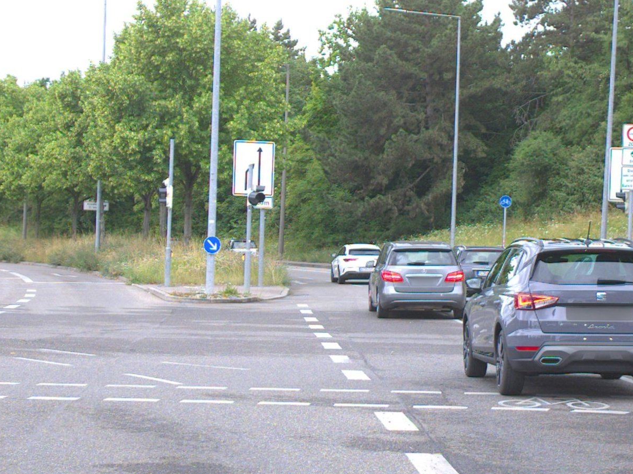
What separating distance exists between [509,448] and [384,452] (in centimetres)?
97

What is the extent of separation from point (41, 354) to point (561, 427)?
10095 millimetres

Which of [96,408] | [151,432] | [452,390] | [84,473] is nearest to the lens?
[84,473]

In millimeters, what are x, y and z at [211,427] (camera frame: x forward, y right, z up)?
(14049, -816, -1474)

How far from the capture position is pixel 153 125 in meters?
61.1

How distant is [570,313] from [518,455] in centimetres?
415

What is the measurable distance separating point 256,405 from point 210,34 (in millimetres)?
46706

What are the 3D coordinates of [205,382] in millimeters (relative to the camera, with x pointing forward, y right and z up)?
(18678, -1145, -1496)

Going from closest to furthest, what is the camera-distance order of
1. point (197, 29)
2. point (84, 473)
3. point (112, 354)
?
point (84, 473)
point (112, 354)
point (197, 29)

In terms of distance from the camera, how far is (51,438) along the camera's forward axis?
43.1ft

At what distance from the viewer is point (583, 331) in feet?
53.6

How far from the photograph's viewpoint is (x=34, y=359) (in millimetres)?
21920

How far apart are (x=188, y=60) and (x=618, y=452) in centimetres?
5027

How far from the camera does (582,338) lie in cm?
1634

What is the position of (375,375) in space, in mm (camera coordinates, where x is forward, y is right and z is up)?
(20225, 661, -1536)

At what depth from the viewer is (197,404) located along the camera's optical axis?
1613 cm

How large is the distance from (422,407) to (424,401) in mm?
906

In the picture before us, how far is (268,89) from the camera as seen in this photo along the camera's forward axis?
62457mm

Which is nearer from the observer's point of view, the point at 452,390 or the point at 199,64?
the point at 452,390

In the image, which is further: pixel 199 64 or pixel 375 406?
pixel 199 64

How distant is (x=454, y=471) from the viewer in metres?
11.6

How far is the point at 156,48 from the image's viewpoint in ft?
207

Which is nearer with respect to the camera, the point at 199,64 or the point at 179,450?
the point at 179,450
